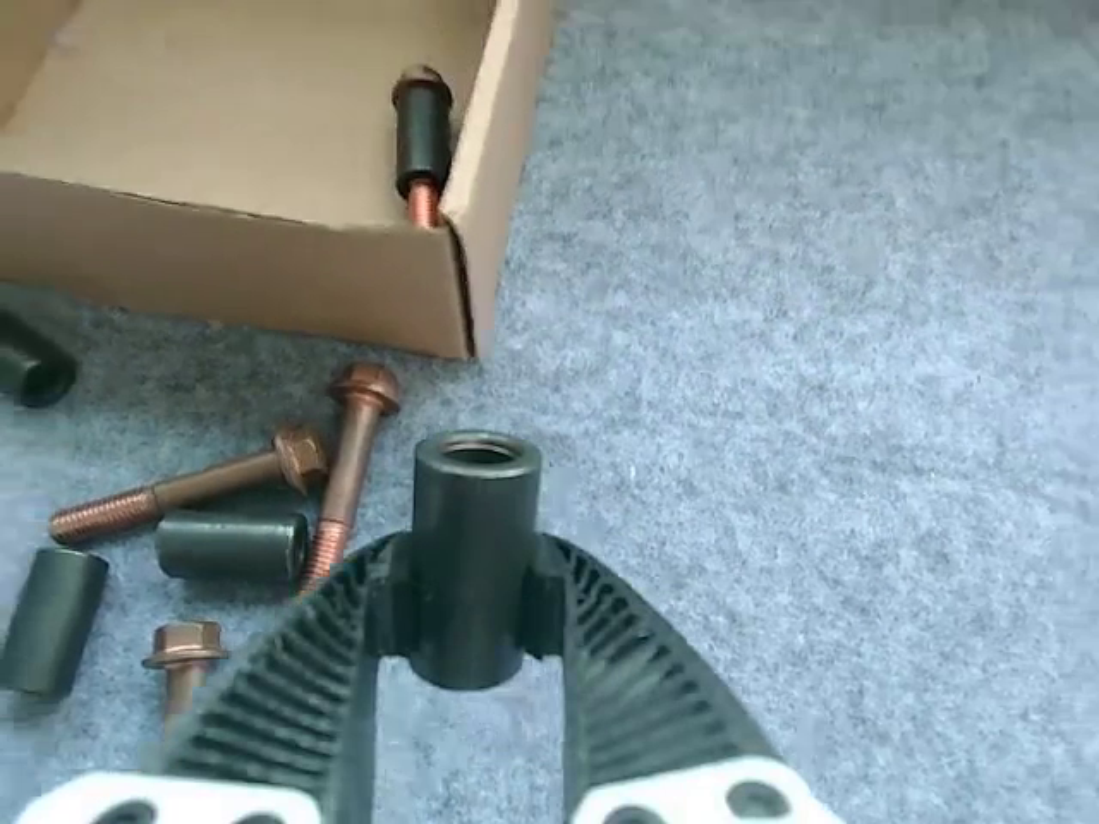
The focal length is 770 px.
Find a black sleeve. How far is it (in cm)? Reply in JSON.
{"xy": [467, 550], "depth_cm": 11.2}
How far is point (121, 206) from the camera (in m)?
0.183
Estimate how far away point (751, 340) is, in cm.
23.6
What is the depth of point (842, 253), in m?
0.249
